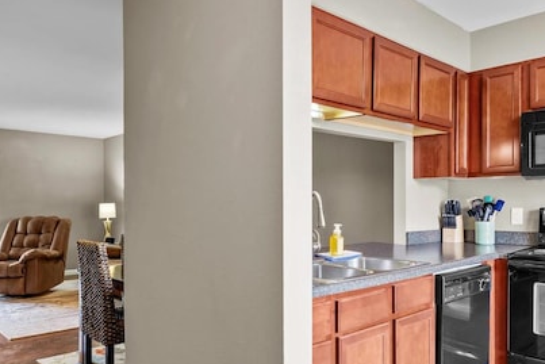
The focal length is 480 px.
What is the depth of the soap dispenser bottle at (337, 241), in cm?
278.1
